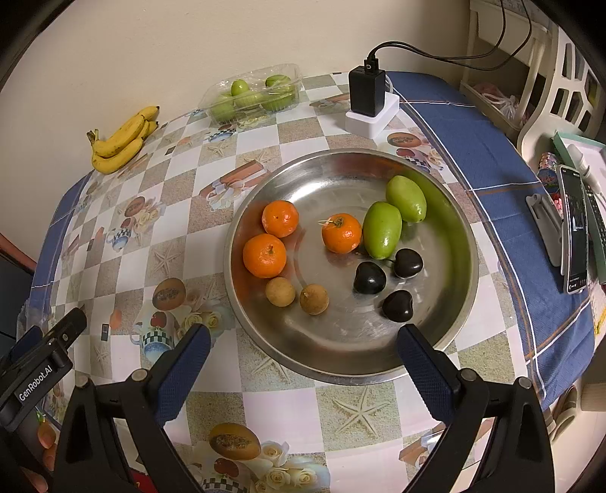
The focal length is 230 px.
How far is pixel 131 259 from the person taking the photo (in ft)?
0.893

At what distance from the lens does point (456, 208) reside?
7.46 inches

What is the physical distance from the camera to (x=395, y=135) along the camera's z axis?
28.9cm

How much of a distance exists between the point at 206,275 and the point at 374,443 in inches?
9.31

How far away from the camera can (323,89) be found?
375mm

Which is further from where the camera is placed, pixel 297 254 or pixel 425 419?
pixel 297 254

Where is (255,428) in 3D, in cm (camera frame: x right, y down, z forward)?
(-4.2, 15.0, 16.7)

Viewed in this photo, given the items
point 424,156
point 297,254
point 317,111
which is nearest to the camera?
point 297,254

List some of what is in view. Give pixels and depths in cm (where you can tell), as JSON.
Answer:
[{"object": "white chair", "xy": [561, 91]}, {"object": "white block", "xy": [366, 126], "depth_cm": 27.5}, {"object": "stand", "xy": [549, 234]}, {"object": "steel plate", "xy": [447, 334], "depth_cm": 14.8}]

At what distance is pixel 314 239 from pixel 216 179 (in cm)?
17.5

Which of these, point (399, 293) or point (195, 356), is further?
point (399, 293)

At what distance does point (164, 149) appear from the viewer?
0.372m

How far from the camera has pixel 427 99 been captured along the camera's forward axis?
32.7cm

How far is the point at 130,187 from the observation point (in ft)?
1.138

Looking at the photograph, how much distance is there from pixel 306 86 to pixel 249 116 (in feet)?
0.495

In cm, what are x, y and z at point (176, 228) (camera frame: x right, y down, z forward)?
(-16.8, -4.4, 27.7)

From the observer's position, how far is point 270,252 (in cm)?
20.1

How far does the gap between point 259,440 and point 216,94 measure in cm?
55.0
